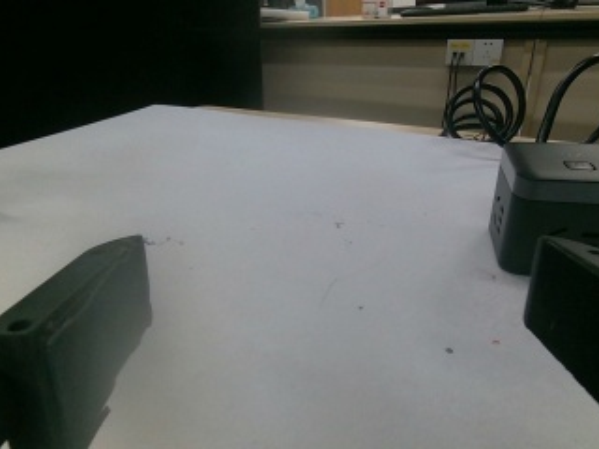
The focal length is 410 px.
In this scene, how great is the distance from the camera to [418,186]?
1.082 ft

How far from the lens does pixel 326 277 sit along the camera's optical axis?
0.228 m

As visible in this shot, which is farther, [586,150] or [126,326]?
[586,150]

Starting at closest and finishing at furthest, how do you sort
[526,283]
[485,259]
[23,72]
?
[526,283]
[485,259]
[23,72]

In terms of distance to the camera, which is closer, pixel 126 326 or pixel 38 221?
pixel 126 326

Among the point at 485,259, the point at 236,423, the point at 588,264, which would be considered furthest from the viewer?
the point at 485,259

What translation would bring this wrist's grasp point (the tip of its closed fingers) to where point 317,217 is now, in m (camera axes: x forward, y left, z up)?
(0.180, -0.004, 0.011)

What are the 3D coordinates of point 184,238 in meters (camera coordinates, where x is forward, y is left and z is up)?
(0.276, 0.078, -0.010)

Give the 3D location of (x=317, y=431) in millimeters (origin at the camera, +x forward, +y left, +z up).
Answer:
(146, -6, -74)

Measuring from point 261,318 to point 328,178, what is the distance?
18.2cm

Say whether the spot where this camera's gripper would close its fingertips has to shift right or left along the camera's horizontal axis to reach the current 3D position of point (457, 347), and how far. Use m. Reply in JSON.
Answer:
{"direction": "right", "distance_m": 0.060}

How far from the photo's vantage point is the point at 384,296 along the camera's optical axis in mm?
211

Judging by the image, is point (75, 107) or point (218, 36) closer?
point (75, 107)

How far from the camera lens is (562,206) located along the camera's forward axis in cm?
19.4

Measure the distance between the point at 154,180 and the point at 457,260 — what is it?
0.895 feet

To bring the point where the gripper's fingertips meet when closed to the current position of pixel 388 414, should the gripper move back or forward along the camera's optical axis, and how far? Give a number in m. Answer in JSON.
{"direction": "forward", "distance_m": 0.037}

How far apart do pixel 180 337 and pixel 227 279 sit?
0.156 ft

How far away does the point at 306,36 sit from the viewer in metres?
1.580

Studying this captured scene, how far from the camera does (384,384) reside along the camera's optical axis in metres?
0.161

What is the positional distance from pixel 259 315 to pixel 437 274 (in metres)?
0.100

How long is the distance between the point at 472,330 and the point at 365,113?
149.9cm

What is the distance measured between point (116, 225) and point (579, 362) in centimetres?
29.2

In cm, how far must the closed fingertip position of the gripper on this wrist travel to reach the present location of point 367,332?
9.0

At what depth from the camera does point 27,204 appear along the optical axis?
34.3cm

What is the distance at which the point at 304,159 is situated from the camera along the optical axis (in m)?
0.399

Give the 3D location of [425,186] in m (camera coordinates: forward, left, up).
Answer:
(0.329, -0.102, 0.031)

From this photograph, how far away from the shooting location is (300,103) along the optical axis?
1.720 m
